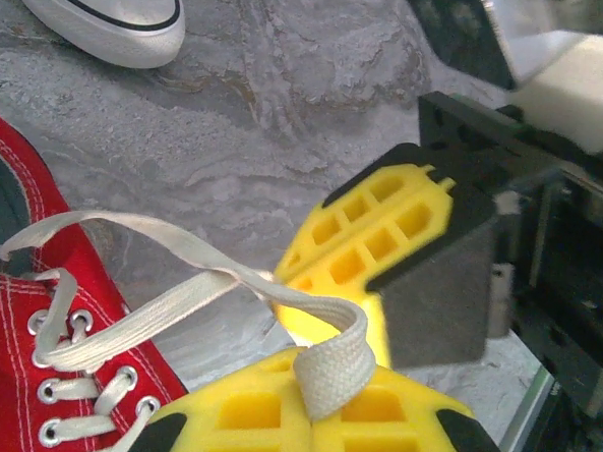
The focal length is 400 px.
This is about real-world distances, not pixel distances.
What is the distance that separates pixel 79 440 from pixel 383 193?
0.154 metres

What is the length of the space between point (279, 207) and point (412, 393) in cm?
22.7

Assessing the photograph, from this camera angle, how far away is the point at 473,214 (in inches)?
3.99

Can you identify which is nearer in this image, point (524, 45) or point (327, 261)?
point (524, 45)

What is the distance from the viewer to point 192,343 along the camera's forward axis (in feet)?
0.754

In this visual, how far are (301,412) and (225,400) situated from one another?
14mm

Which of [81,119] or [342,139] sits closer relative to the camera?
[81,119]

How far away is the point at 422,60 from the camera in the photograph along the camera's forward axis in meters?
0.454

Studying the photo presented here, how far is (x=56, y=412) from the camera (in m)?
0.161

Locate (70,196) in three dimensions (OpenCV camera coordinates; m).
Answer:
(-0.128, -0.016, 0.219)

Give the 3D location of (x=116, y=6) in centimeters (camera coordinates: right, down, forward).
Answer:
(-10.5, -12.4, 22.1)

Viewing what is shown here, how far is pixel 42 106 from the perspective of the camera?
226 mm

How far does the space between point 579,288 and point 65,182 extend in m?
0.239

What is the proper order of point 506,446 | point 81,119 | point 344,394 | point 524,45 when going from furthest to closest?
point 506,446 > point 81,119 > point 524,45 > point 344,394

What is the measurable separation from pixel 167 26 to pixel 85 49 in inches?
1.97

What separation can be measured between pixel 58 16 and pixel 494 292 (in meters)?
0.262

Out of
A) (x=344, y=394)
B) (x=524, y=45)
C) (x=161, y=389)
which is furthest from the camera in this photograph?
(x=161, y=389)

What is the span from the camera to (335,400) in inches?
2.58

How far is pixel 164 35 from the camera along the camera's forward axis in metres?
0.236

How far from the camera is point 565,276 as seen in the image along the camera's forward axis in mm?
110

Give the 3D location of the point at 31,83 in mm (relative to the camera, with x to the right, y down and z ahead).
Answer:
(-156, -82, 227)

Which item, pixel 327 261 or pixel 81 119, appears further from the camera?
pixel 81 119

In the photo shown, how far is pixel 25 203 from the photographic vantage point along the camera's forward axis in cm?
15.7
